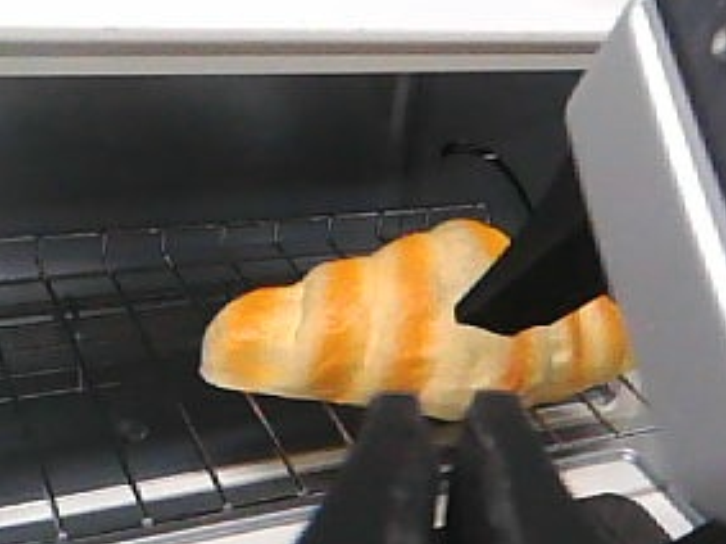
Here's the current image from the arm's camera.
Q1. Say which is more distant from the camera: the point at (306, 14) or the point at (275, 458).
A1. the point at (275, 458)

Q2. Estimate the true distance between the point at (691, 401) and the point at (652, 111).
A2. 1.2 inches

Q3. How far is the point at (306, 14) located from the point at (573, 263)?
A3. 5.8 inches

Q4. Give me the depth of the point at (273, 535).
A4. 16.5 inches

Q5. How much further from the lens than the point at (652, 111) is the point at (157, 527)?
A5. 10.9 inches

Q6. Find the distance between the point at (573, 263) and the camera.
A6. 10.1 inches

